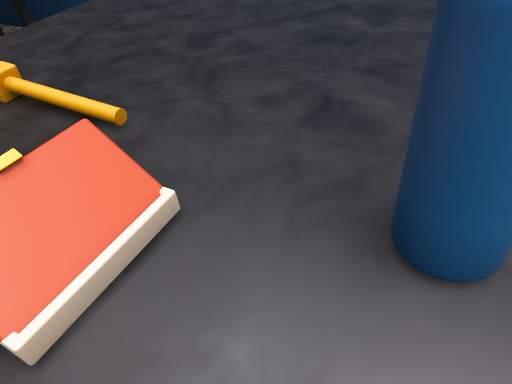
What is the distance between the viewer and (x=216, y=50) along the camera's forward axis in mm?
467

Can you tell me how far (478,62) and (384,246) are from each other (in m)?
0.118

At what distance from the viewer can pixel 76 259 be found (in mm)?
204

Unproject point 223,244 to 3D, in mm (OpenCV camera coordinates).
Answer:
(-20, 32, 229)

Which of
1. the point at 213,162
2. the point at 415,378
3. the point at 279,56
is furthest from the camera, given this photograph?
the point at 279,56

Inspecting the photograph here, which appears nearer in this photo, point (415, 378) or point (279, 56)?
point (415, 378)

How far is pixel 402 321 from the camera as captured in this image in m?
0.182

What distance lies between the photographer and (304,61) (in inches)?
16.40

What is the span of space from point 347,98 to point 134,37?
0.347 m

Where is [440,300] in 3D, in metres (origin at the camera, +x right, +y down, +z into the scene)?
(0.093, 0.054, 0.188)

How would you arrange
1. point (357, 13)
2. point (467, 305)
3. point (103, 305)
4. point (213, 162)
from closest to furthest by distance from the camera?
point (467, 305), point (103, 305), point (213, 162), point (357, 13)

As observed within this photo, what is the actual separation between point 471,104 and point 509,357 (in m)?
0.114

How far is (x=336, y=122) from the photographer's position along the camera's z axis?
318mm

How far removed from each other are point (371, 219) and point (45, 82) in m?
0.413

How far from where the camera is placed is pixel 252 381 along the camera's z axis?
0.168 metres

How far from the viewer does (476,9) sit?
0.385ft

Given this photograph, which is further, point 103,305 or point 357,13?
point 357,13

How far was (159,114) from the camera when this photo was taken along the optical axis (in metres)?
0.359

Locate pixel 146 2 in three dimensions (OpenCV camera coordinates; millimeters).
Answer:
(-196, -340, 671)

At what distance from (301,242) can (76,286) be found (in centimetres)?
12.6

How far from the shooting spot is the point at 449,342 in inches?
6.77

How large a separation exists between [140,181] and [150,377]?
0.118 metres

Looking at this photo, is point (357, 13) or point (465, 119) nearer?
point (465, 119)
